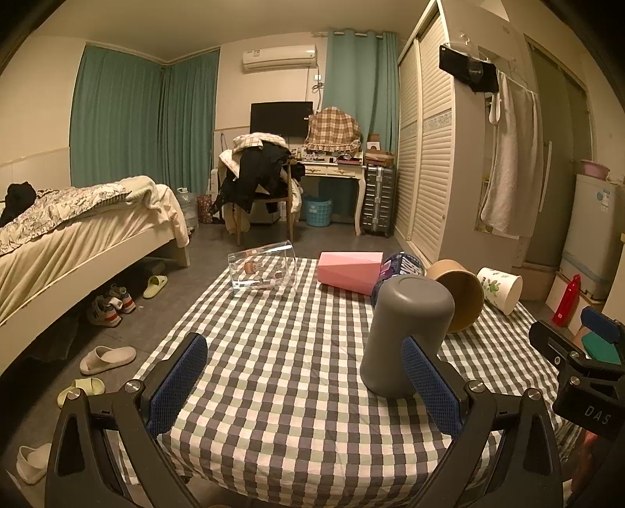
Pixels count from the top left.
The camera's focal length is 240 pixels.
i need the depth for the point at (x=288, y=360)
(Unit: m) 0.24 metres
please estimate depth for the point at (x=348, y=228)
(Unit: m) 2.61 metres
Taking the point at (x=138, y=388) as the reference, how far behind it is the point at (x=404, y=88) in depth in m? 1.76 metres
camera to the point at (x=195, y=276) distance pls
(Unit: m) 1.47 metres
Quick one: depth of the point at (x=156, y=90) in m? 2.24 metres
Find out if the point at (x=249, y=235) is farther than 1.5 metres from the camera yes
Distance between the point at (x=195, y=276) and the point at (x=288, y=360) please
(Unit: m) 1.42 metres
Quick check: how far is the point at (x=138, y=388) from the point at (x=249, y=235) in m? 2.26 metres
